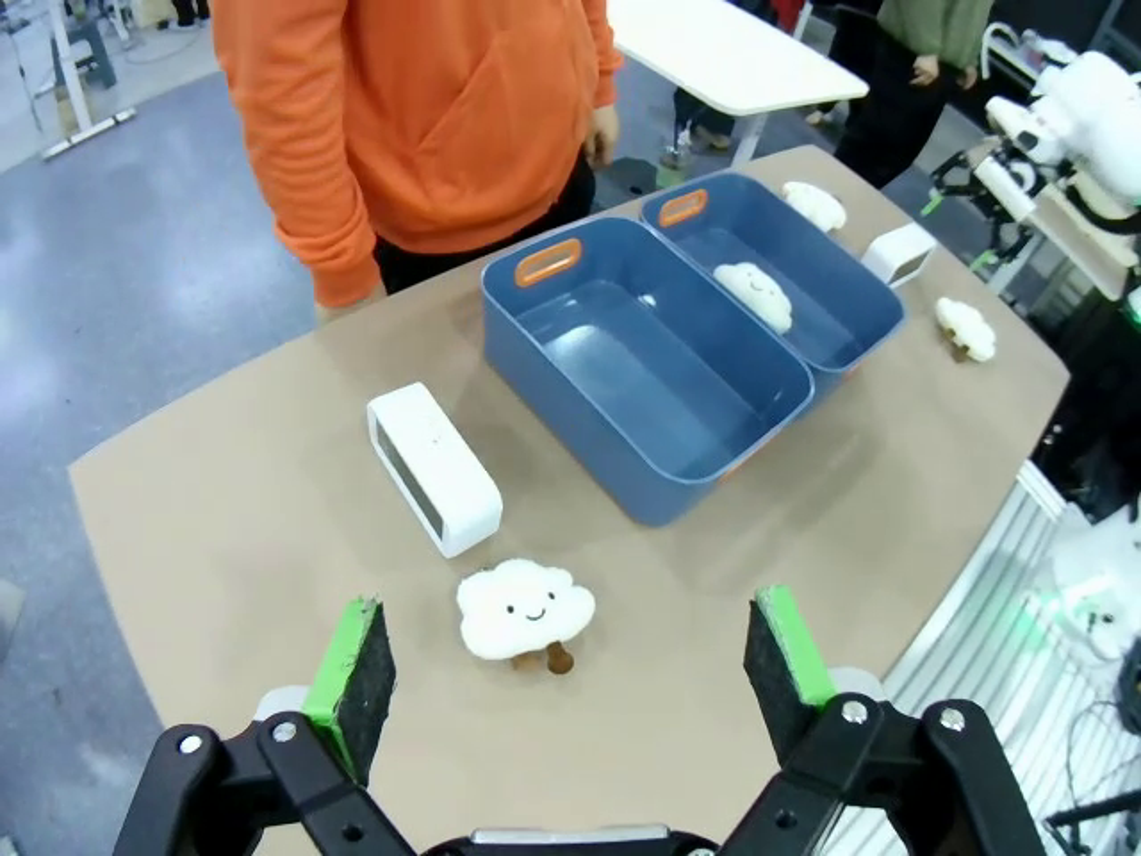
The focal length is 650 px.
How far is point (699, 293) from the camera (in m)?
0.620
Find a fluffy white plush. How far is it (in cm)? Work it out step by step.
Pixel: (521, 605)
Edges: (461, 621), (587, 588)
Size in the image = √((587 − 461)² + (621 − 588)²) = 130 px
Actual size ≈ 9.7 cm
Distance = focal length × actual size ÷ size in the image = 650 × 9.7 ÷ 130 = 48.5 cm
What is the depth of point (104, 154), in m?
2.104
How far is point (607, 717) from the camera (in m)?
0.459
